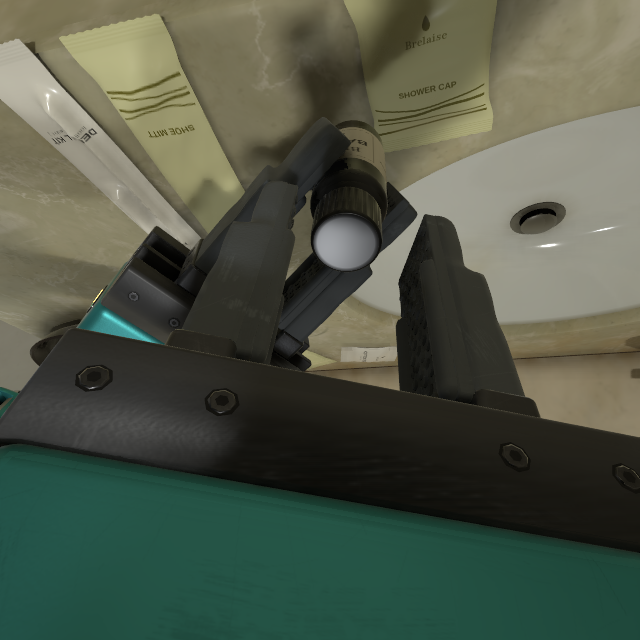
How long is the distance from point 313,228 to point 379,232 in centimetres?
2.1

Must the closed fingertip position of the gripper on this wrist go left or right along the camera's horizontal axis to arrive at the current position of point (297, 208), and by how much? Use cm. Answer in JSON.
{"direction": "left", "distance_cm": 1.9}

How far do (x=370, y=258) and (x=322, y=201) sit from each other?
0.085ft

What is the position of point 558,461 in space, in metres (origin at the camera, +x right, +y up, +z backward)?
(0.035, -0.021, -0.066)

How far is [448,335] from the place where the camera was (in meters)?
0.099

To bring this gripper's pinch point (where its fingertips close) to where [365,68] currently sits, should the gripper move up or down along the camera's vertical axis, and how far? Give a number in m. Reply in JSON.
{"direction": "up", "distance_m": 0.108}

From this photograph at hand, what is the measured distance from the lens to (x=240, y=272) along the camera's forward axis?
10.0 centimetres

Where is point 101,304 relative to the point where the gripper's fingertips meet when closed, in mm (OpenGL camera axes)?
(-94, -23, -19)

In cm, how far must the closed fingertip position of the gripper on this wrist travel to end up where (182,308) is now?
7.2

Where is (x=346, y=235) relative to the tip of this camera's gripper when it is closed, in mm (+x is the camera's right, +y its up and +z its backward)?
(-2, -1, 6)

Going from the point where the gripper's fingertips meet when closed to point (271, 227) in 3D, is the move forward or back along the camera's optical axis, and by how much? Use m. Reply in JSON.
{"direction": "back", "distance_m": 0.034}

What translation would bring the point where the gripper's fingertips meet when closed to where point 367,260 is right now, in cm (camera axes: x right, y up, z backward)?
(0.5, -0.8, 0.1)

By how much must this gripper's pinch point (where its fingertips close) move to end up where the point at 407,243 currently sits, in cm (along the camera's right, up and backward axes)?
(10.3, 7.1, -42.6)

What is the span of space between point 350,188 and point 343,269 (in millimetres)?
27

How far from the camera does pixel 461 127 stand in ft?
0.909

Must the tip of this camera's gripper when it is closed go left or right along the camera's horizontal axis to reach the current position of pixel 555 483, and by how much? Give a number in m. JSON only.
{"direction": "right", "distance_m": 0.023}

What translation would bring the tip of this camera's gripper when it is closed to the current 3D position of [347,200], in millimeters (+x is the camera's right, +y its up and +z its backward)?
(-2, 10, 6)

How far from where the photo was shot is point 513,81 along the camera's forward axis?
0.250 meters

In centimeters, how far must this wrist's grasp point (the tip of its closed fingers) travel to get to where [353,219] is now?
1.1

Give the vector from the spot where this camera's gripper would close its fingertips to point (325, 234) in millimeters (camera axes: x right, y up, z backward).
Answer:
(-9, -1, 6)
